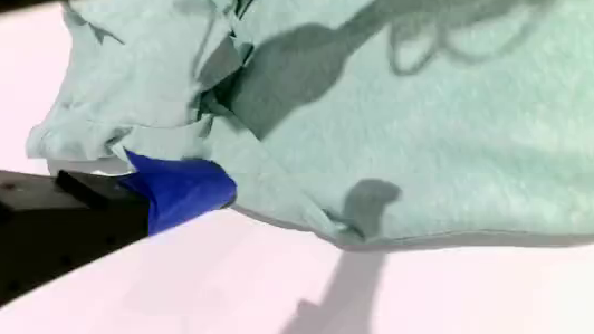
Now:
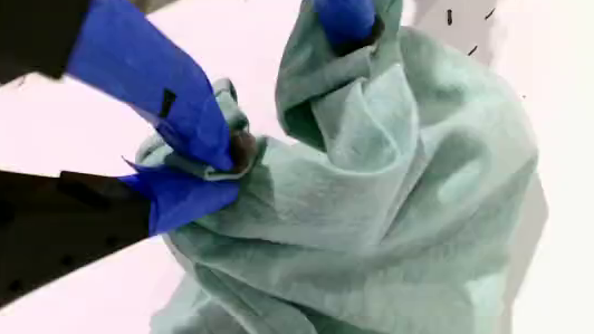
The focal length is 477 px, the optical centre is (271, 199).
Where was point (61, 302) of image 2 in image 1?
[23, 154]
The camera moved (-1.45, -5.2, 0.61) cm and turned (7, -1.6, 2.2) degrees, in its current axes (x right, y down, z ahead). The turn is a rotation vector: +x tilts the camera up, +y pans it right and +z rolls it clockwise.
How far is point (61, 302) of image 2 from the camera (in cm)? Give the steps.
Match in image 1: (23, 154)
Lens distortion: too large to triangulate
Depth ≈ 27.2 cm
